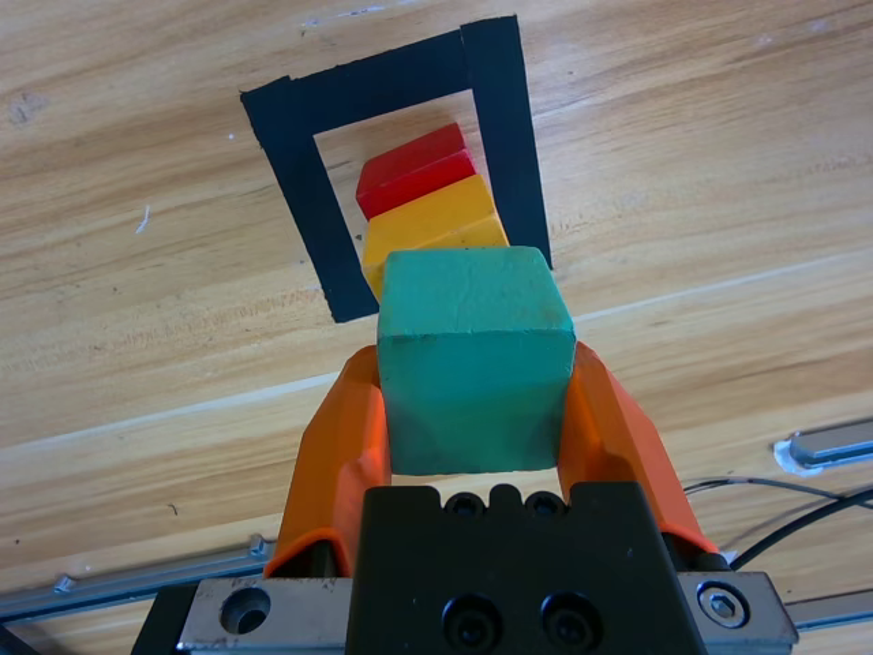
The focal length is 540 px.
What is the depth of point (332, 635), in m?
0.07
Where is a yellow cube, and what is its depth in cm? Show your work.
Position in the image: (456, 217)
Edges: (361, 264), (494, 208)
Size in the image = √((494 − 361)² + (264 − 208)²) = 144 px
True size ≈ 4.0 cm
Distance = focal length × true size ÷ size in the image = 540 × 4.0 ÷ 144 = 15.0 cm
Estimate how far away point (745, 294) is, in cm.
25.1
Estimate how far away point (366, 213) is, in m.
0.18
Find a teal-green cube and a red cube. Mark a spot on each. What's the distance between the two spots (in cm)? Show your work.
Teal-green cube: at (478, 340), depth ≈ 10.7 cm
Red cube: at (431, 163), depth ≈ 17.1 cm
Offset in the image plane ≈ 5.6 cm
Depth offset = 17.1 − 10.7 = 6.4 cm
Total distance = √(offset in the image plane² + depth offset²) = √(5.6² + 6.4²) = 8.5 cm
